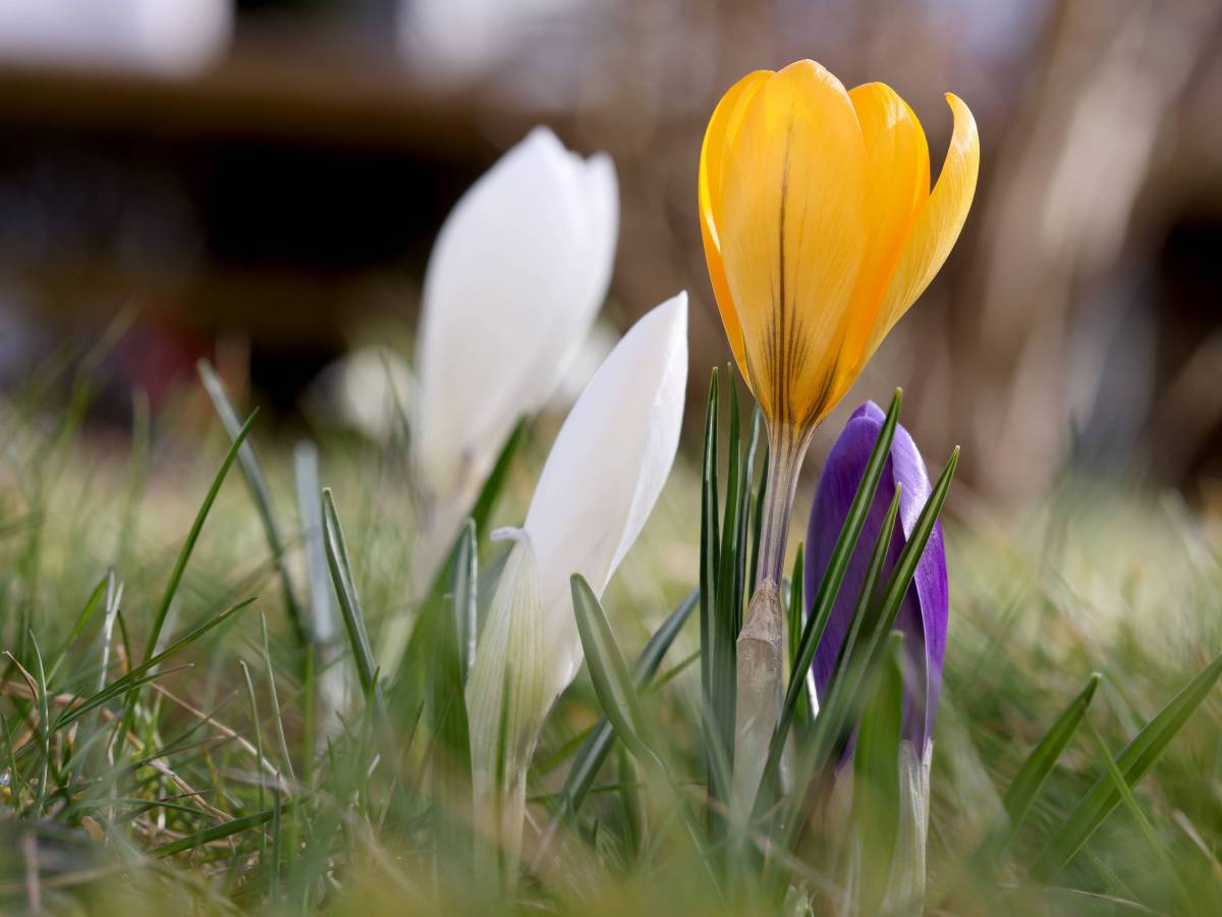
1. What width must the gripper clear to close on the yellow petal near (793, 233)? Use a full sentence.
The estimated width of the yellow petal near (793, 233) is 0.5 inches.
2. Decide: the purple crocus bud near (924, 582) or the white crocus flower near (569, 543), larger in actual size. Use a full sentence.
Between the purple crocus bud near (924, 582) and the white crocus flower near (569, 543), the physically larger object is the white crocus flower.
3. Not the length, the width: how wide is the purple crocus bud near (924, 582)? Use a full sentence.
The span of the purple crocus bud near (924, 582) from edge to edge is 0.6 inches.
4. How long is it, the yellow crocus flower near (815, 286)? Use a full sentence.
The longest visible dimension of the yellow crocus flower near (815, 286) is 2.7 inches.
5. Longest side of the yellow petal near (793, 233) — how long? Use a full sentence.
Physically, the yellow petal near (793, 233) is about 1.3 inches in length.
